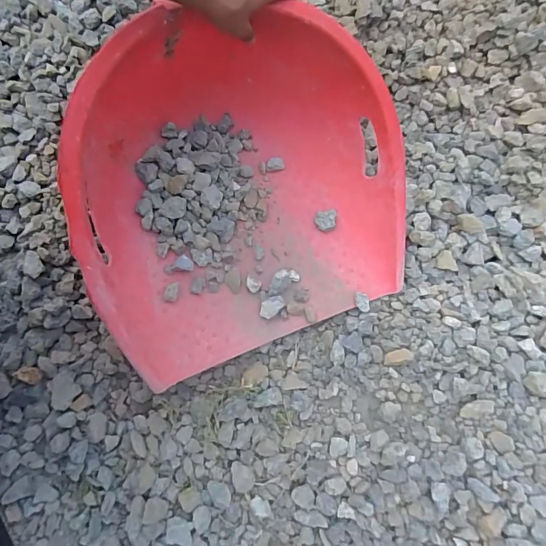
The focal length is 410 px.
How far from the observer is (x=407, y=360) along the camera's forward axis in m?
0.59

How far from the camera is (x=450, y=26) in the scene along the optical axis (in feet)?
2.15

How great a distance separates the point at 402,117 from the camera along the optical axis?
0.69 m

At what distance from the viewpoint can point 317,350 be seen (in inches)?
23.74

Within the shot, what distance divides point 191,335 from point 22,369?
0.23m

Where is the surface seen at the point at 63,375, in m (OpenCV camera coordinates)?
(-0.275, 0.132, 0.539)

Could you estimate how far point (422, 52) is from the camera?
26.25 inches

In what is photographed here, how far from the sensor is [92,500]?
529 mm

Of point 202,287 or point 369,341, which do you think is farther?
point 369,341

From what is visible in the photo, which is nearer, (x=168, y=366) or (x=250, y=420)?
(x=168, y=366)

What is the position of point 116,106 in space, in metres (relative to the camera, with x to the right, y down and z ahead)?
(-0.188, -0.200, 0.456)

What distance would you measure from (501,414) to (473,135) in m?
0.41

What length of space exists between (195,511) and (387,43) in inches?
29.11

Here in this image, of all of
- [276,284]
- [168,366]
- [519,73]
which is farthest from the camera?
[519,73]

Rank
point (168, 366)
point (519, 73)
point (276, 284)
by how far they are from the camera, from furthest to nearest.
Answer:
1. point (519, 73)
2. point (276, 284)
3. point (168, 366)

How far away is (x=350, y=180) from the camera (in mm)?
595

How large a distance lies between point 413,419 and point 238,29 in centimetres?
53.3

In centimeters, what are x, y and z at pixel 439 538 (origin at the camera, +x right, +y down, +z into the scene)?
(19.7, 31.3, 56.8)

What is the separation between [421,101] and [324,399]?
0.50 meters

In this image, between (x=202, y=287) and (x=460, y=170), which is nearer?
(x=202, y=287)

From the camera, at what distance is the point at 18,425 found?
524 millimetres

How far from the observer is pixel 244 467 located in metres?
0.56

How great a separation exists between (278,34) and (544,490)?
24.69 inches
